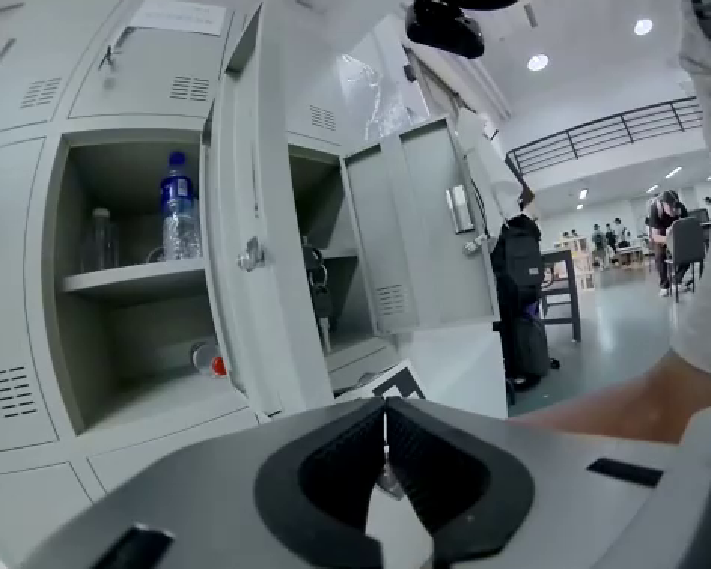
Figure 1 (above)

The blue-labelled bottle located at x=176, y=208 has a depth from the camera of one foot.
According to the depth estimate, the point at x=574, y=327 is four feet from the camera.
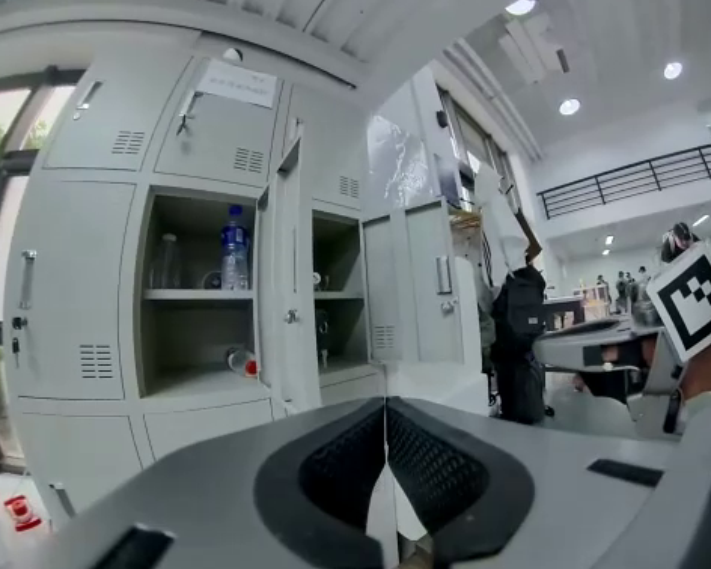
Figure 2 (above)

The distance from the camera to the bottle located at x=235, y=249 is two feet.
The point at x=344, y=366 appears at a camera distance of two feet.
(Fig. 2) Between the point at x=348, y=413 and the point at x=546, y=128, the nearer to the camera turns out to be the point at x=348, y=413.
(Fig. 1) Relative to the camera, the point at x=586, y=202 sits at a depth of thirteen feet.
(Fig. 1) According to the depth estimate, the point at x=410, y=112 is five feet from the camera.
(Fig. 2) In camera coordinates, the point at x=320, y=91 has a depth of two feet.
